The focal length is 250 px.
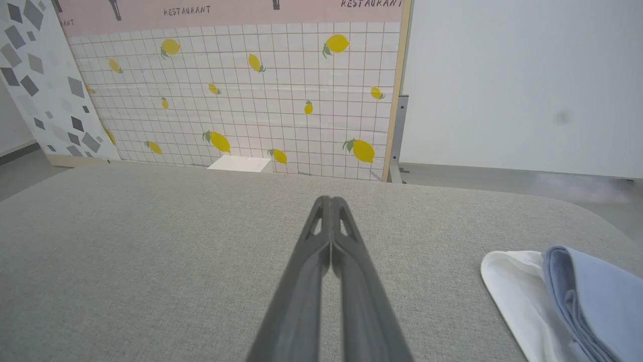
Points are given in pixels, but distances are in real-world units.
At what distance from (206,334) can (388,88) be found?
0.795m

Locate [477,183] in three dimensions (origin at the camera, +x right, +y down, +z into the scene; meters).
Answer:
(0.689, 0.015, 1.091)

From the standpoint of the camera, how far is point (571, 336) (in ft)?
0.664

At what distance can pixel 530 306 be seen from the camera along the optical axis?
22.5 cm

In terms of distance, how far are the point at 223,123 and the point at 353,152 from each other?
53.0 centimetres

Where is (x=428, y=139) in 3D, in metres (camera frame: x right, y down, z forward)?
(0.449, -0.175, 1.045)

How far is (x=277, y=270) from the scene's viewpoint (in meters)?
0.268

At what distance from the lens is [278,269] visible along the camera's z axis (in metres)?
0.269

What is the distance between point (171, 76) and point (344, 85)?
0.661 m

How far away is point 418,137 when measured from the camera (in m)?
1.048

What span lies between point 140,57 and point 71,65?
0.357 metres

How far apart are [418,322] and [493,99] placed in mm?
997

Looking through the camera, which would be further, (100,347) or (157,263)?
(157,263)

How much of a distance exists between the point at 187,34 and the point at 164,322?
93.1cm

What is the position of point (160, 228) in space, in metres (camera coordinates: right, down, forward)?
(-0.221, 0.066, 0.333)

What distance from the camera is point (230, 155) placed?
1058 mm

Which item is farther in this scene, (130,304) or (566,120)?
(566,120)

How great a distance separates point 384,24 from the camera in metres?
0.715

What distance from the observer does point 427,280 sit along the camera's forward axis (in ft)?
0.834

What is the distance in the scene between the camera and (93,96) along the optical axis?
3.387ft

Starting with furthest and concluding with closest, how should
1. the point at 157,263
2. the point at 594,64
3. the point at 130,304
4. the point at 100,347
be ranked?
the point at 594,64 → the point at 157,263 → the point at 130,304 → the point at 100,347

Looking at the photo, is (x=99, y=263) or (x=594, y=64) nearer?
(x=99, y=263)

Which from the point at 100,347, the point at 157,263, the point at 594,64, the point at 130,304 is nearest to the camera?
the point at 100,347
